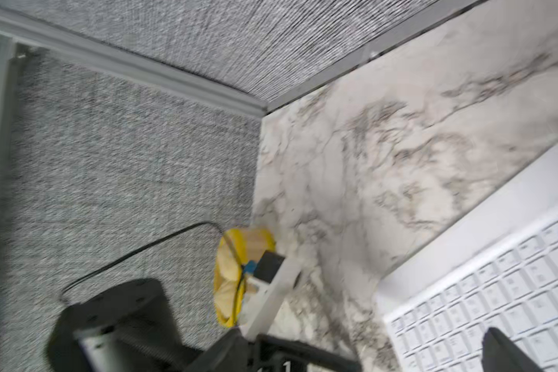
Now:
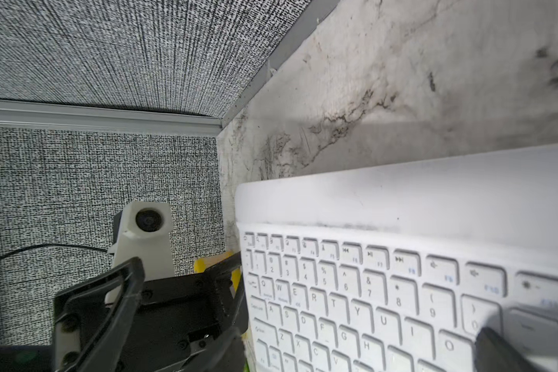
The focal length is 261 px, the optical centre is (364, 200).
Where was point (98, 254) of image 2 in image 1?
[121, 209]
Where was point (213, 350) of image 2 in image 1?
on the gripper
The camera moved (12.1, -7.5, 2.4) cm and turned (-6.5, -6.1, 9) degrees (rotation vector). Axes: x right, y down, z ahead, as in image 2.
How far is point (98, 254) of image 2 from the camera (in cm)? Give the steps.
In image 1: (121, 209)
Lens distortion: small
With the camera's turn undone = (121, 209) rotated by (6.5, 6.1, -9) degrees = (171, 212)
Parallax in x = 171 - 98 = 73 px
Pixels from centre = 171 - 364 = -193 px
Depth = (focal length * move right - pixels from centre * move ahead) / parallax = (261 * 12.1 - (-193) * 2.4) / 73 = (3158.1 - (-463.2)) / 73 = 3621.3 / 73 = 49.6 cm
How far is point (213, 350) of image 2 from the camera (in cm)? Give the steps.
In image 1: it moves with the camera, so can't triangulate
Depth by eye ~ 8.2 cm
